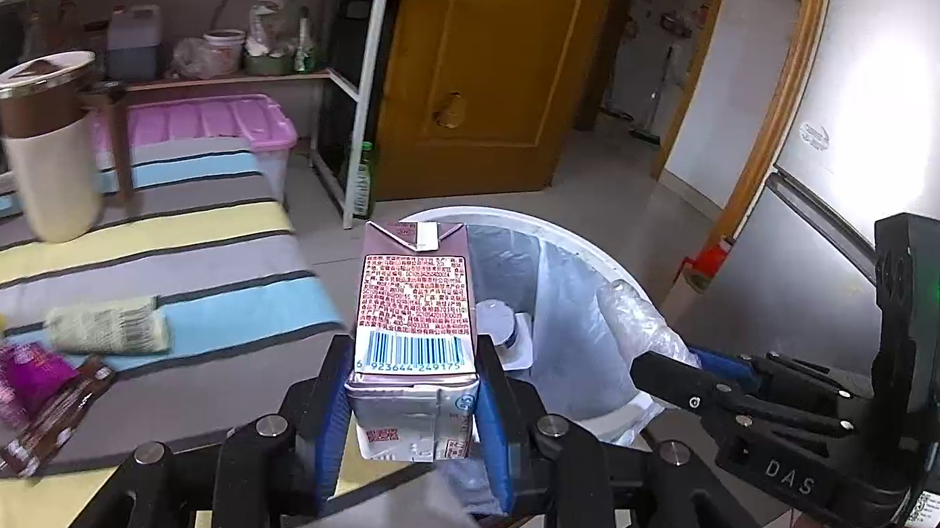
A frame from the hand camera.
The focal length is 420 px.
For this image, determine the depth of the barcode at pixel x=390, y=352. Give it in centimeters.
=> roughly 10.6 centimeters
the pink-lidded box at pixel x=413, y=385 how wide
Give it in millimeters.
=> roughly 32 millimeters
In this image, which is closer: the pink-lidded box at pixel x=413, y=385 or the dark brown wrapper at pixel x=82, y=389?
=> the pink-lidded box
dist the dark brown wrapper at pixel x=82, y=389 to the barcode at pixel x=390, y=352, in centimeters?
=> roughly 18.3 centimeters
